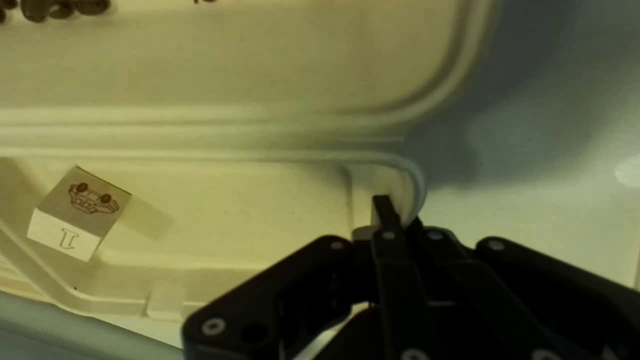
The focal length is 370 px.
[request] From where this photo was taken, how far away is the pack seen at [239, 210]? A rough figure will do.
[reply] 8 in
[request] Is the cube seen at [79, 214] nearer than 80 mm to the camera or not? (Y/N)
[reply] N
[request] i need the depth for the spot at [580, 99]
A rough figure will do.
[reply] 5 in
